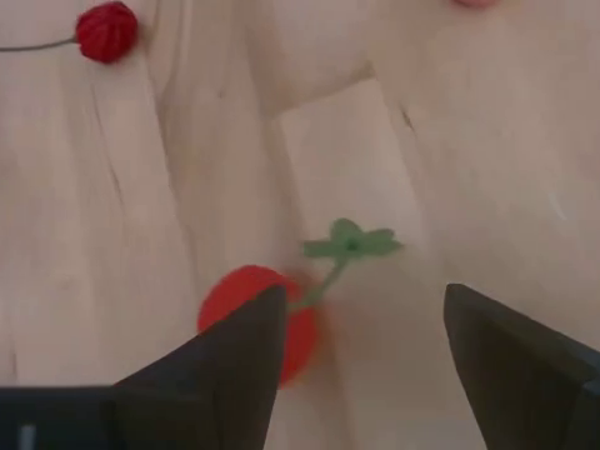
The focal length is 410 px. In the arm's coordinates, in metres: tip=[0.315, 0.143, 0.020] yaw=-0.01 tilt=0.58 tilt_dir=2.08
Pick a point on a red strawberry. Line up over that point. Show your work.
Red strawberry: at (234, 295)
Going straight down, the gripper lands at: (392, 294)
Error right in the image ≈ -0.045 m
Error up in the image ≈ 0.000 m
Image right, in the arm's axes = (cos(yaw), sin(yaw)) = (cos(-0.01), sin(-0.01)) = (1.000, -0.010)
Image up, in the arm's axes = (-sin(yaw), cos(yaw)) = (0.010, 1.000)
Move = error right · image right + error up · image up = -0.045 · (1.000, -0.010) + 0.000 · (0.010, 1.000) = (-0.045, 0.000) m
Goal = tip + move = (0.315, 0.143) + (-0.045, 0.000) = (0.270, 0.143) m
Length of the move = √((-0.045)² + 0.000²) = 0.045 m
Lined up before moving (within 0.02 m)? 0.045 ≥ 0.02, so no
